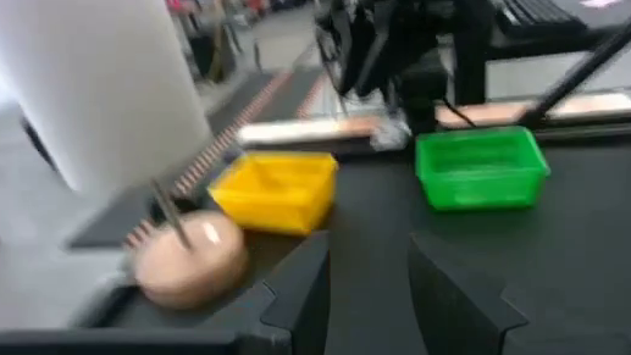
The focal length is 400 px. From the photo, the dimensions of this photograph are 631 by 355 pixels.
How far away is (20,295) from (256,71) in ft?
11.36

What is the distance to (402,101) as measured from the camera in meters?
0.60

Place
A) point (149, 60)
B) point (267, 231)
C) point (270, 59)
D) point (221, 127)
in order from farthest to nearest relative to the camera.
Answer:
point (270, 59)
point (221, 127)
point (267, 231)
point (149, 60)

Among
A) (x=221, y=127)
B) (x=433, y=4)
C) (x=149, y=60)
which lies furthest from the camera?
(x=221, y=127)

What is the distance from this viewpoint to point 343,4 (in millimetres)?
359

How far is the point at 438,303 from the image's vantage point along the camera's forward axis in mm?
81

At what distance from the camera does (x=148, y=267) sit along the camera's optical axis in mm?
552

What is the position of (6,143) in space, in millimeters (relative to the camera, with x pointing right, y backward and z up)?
(-3437, -4534, 379)

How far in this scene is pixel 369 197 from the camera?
61.4 centimetres

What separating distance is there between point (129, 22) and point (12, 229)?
343.9 centimetres

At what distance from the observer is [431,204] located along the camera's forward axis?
54.7cm

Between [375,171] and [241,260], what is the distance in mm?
270

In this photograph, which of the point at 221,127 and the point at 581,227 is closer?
the point at 581,227

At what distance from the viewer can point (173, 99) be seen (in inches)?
16.45

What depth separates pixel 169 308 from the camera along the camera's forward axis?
52.2cm

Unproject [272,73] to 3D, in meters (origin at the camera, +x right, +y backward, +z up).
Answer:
(-0.504, -4.740, 1.232)

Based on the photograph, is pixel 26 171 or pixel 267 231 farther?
pixel 26 171

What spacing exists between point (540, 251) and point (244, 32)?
598.9 centimetres

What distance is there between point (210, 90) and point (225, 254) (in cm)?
444.9

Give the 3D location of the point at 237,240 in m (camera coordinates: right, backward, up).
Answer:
(-0.109, -0.560, -0.089)

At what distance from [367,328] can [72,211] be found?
3283mm

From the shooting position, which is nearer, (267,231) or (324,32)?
(324,32)

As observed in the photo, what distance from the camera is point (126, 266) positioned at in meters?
0.60
